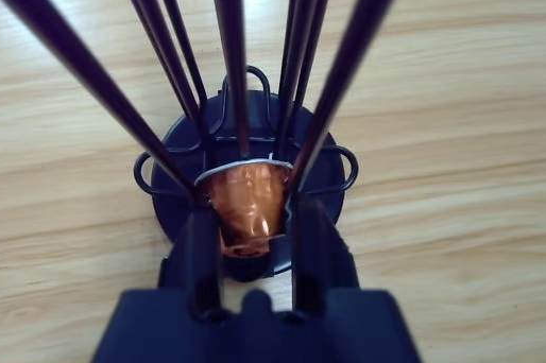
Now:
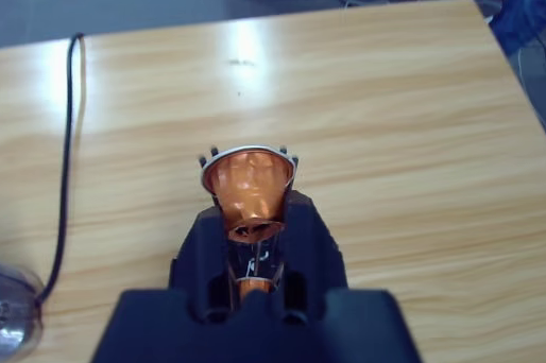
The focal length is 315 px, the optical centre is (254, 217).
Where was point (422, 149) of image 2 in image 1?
out of view
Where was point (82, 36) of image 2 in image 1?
out of view
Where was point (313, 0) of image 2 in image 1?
out of view
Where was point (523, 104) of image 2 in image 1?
out of view
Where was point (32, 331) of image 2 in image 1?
out of view
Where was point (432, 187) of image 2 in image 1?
out of view
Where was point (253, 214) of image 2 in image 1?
moved
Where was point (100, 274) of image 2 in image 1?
out of view
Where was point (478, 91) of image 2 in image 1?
out of view
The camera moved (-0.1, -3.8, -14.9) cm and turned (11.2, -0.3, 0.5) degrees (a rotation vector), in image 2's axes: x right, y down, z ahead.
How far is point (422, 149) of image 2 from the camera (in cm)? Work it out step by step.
In image 1: out of view, so can't triangulate
Estimated depth ≈ 38.9 cm
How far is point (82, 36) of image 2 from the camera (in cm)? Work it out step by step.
In image 1: out of view, so can't triangulate
Estimated depth ≈ 43.3 cm
